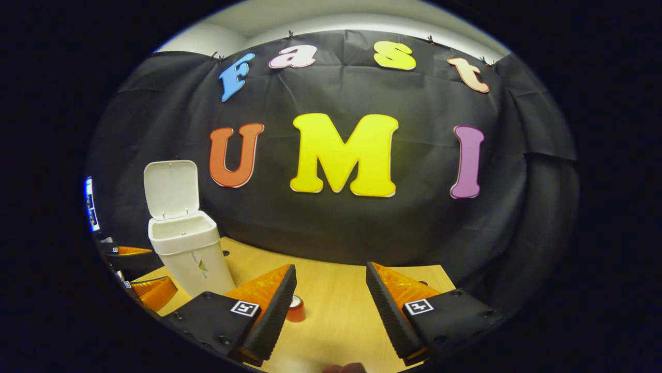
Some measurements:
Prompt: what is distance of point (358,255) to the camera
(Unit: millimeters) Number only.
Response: 603

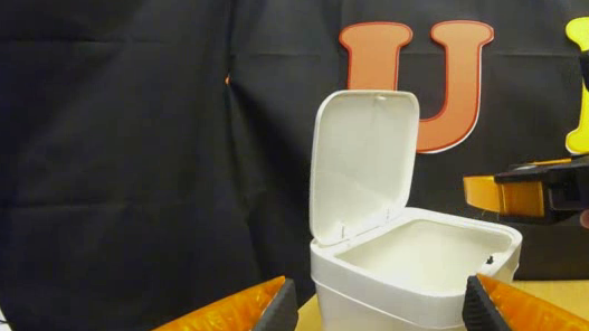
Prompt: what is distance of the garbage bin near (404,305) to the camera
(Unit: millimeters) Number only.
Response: 274

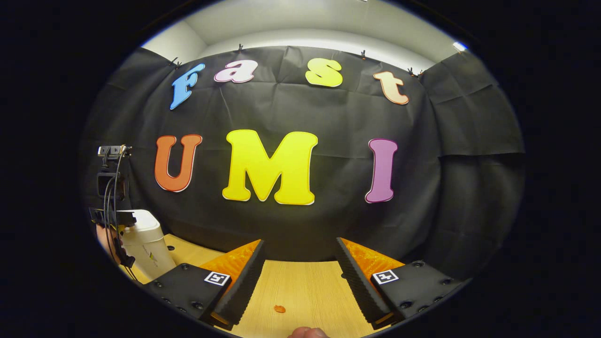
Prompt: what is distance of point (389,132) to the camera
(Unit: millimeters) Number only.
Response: 585

